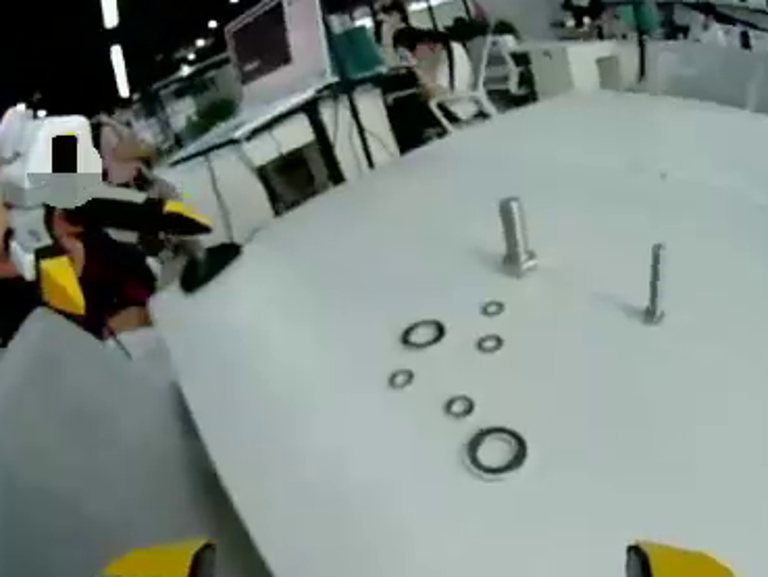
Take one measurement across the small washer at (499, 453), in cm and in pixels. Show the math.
Physical size ~ 3.5 cm
Opposite edges: (467, 453), (527, 453)
Apparent size = 527 - 467 = 60 px
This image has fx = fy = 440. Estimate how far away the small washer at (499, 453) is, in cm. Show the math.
Distance = focal length * physical size / apparent size = 440 * 3.5 / 60 = 25.7 cm
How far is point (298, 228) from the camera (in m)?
0.73
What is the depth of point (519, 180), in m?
0.56
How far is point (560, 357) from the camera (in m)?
0.28
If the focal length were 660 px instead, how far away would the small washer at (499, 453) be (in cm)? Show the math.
Distance = focal length * physical size / apparent size = 660 * 3.5 / 60 = 38.5 cm
